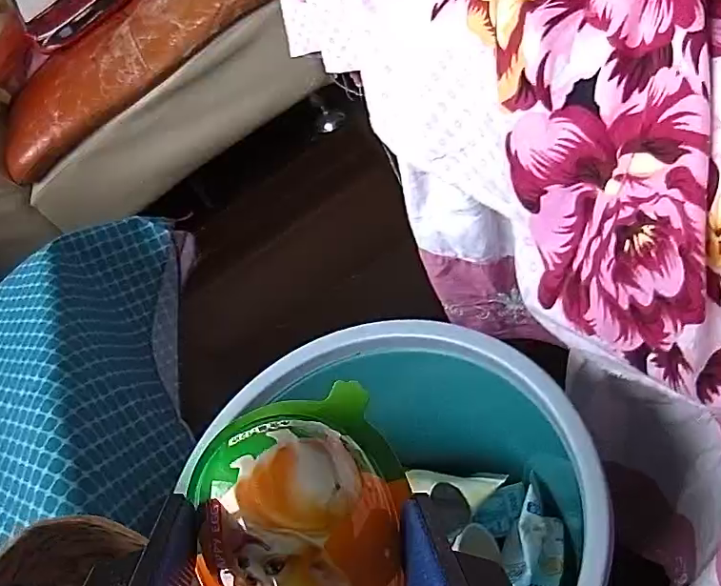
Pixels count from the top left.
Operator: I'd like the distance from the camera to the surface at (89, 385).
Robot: 34.8 centimetres
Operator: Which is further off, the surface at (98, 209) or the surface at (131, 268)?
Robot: the surface at (98, 209)
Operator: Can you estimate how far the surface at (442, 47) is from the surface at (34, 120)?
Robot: 98.7 centimetres
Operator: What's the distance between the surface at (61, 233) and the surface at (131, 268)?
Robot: 70.9 centimetres
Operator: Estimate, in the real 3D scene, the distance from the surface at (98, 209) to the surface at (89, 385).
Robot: 83.1 centimetres
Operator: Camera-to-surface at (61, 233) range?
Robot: 107.9 centimetres
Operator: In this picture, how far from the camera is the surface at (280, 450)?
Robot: 11.2 centimetres
